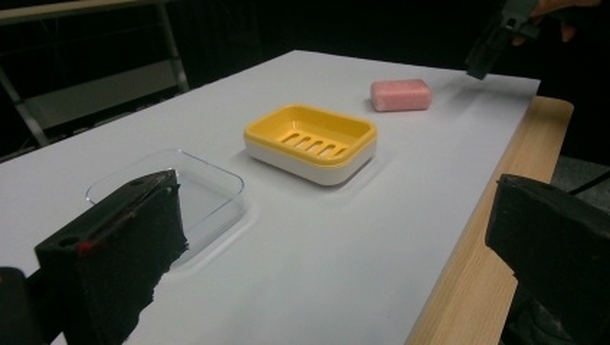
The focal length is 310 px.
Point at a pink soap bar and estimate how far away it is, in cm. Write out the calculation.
Location: (397, 95)
Endpoints: (371, 96), (430, 94)
Apparent size = sqrt((430 - 371)**2 + (96 - 94)**2) = 59 px
Actual size ~ 7.8 cm
Distance from the camera = focal length * actual size / apparent size = 310 * 7.8 / 59 = 41.0 cm
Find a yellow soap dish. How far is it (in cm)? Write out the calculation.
Location: (310, 140)
Endpoints: (246, 128), (369, 158)
Apparent size = sqrt((369 - 246)**2 + (158 - 128)**2) = 127 px
Actual size ~ 13.8 cm
Distance from the camera = focal length * actual size / apparent size = 310 * 13.8 / 127 = 33.7 cm
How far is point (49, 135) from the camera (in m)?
1.62
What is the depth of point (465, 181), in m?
0.30
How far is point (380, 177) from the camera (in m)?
0.32
